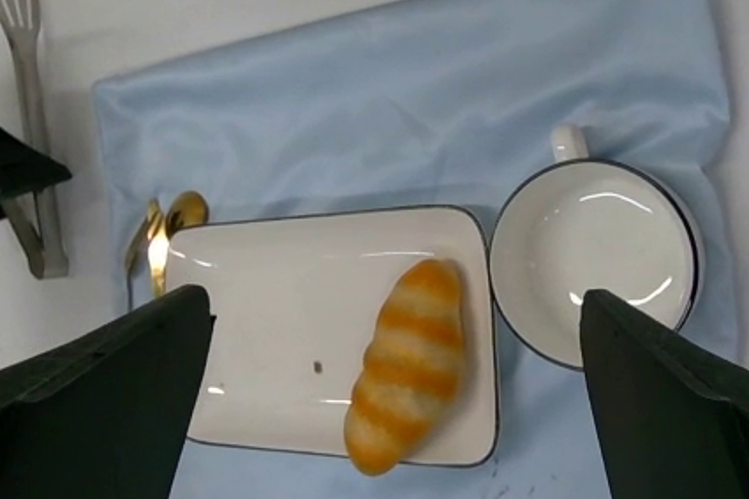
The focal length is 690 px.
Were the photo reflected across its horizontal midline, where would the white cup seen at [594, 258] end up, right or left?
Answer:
Right.
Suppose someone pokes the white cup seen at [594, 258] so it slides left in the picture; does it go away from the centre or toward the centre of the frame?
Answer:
Toward the centre.
